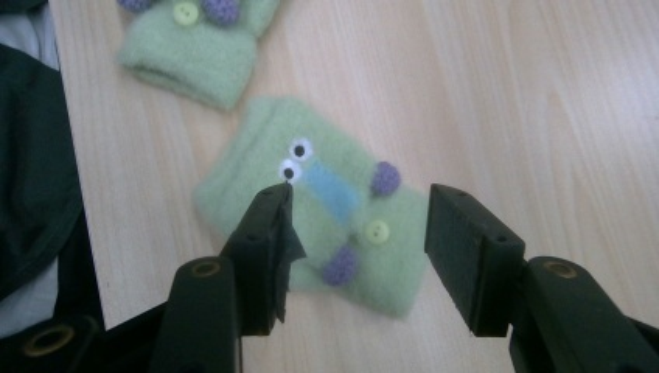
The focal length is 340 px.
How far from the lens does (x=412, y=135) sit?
0.577 ft

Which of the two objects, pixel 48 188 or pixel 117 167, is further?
pixel 48 188

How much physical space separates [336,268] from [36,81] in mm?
256

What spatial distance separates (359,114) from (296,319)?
10.5 centimetres

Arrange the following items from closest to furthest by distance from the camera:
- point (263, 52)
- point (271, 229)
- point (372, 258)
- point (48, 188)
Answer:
point (271, 229)
point (372, 258)
point (263, 52)
point (48, 188)

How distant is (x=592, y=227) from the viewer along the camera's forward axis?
7.19 inches

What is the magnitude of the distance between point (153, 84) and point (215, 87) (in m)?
0.032

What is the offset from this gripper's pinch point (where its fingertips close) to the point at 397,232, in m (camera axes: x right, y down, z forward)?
(0.025, 0.014, 0.053)

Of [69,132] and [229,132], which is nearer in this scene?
[229,132]

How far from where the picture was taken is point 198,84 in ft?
0.521

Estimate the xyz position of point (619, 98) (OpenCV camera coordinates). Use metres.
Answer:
(0.172, -0.052, 0.197)

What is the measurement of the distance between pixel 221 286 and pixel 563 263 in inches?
2.71

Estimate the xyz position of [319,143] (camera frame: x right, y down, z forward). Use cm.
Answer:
(-0.4, -2.0, 15.4)

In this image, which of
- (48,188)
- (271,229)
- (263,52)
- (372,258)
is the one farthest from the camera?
(48,188)

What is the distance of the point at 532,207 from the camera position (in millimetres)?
179

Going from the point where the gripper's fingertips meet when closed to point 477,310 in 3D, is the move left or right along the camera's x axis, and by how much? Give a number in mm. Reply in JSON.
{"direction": "right", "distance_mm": 24}

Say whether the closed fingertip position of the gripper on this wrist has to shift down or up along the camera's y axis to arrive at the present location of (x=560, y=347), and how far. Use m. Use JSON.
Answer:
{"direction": "down", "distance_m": 0.017}

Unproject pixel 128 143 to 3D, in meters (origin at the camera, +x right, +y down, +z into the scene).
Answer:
(-0.094, -0.021, 0.158)

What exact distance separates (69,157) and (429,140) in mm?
240

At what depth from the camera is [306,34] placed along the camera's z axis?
0.176 metres

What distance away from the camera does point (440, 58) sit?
18.4 cm

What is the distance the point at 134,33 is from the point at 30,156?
0.140m

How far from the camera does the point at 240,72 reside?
165 mm

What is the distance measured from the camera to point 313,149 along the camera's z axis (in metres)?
0.153

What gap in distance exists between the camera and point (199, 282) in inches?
2.51

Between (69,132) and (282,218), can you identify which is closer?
(282,218)

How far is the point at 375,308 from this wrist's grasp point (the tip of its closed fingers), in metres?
0.070
